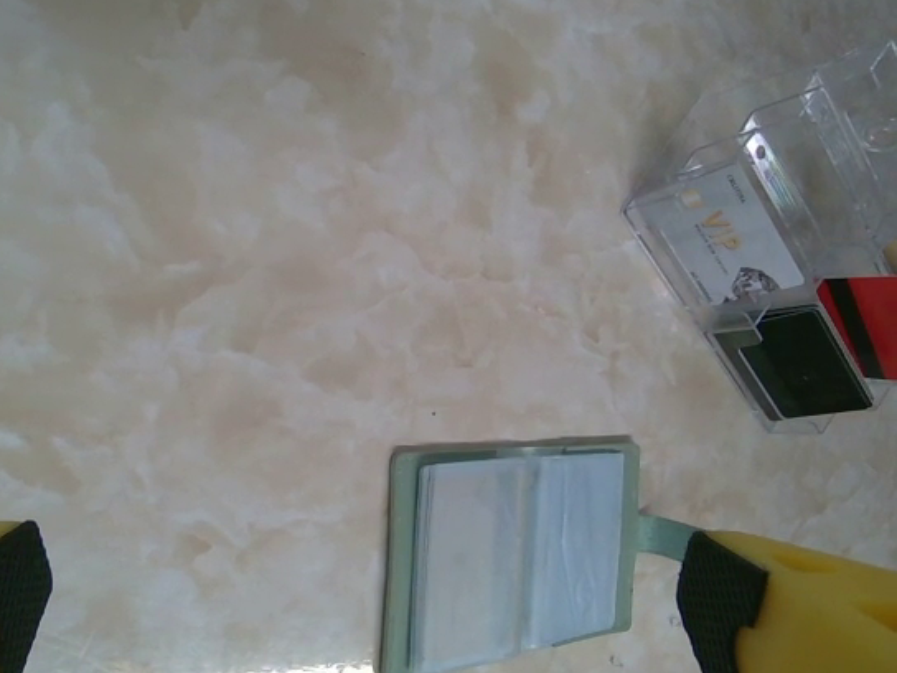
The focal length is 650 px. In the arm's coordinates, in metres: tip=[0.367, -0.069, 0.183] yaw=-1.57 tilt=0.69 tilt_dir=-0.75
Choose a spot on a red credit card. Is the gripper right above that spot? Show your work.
Red credit card: at (861, 304)
Going straight down, the gripper lands at: (137, 425)
Error right in the image ~ 0.374 m
Error up in the image ~ 0.054 m
Image right, in the arm's axes = (cos(yaw), sin(yaw)) = (cos(-1.57), sin(-1.57)) = (0.001, -1.000)
Image up, in the arm's axes = (-sin(yaw), cos(yaw)) = (1.000, 0.001)
Move = error right * image right + error up * image up = 0.374 * (0.001, -1.000) + 0.054 * (1.000, 0.001) = (0.054, -0.374) m
Goal = tip + move = (0.367, -0.069) + (0.054, -0.374) = (0.421, -0.443) m
Distance to move = sqrt(0.054**2 + (-0.374)**2) = 0.378 m
Lined up (within 0.02 m)? 0.378 >= 0.02, so no
